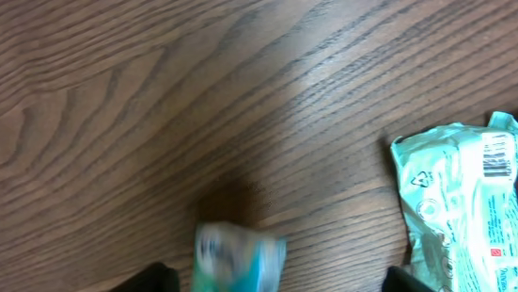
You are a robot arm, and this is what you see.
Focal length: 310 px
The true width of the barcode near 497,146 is 1.4 centimetres.
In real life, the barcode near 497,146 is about 2.4 centimetres long.
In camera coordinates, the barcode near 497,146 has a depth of 16.7 centimetres.
